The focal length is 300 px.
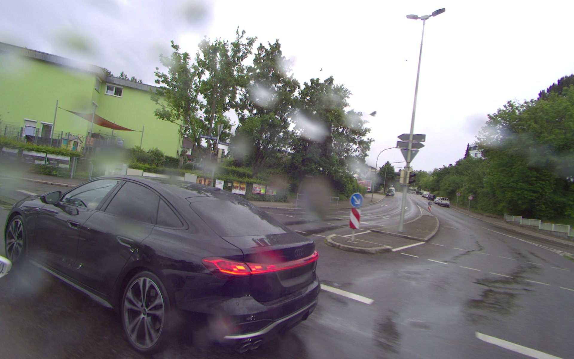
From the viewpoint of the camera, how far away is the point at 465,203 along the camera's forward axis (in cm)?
5945

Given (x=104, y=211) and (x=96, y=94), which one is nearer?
(x=104, y=211)

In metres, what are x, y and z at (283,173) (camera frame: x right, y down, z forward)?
(-0.63, -1.69, 36.31)

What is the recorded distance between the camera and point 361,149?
4009cm

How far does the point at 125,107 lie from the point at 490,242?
38.8 meters

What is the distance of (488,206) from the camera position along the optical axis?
46.4m

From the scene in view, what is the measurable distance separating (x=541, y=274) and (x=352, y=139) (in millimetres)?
30530

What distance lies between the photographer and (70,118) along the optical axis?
3198 cm

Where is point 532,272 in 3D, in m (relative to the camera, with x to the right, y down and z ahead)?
(7.33, 2.46, 8.86)

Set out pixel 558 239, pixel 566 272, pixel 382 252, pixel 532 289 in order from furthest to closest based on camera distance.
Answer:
pixel 558 239 → pixel 566 272 → pixel 382 252 → pixel 532 289

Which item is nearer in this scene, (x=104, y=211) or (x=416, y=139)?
(x=104, y=211)

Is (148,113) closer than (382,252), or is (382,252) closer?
(382,252)

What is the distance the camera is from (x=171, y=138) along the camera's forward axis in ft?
124

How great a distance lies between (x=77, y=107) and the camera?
3217 cm

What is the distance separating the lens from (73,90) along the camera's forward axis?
32031 mm

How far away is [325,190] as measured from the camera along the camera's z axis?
129ft

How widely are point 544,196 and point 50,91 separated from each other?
54361 mm

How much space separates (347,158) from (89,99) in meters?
32.0

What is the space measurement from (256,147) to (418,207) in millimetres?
30800

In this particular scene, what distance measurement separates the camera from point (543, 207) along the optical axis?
3261 centimetres

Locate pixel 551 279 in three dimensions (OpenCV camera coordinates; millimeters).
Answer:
(7415, 2493, 8324)

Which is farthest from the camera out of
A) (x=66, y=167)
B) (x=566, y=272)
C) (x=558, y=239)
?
(x=558, y=239)

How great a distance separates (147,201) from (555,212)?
142 feet
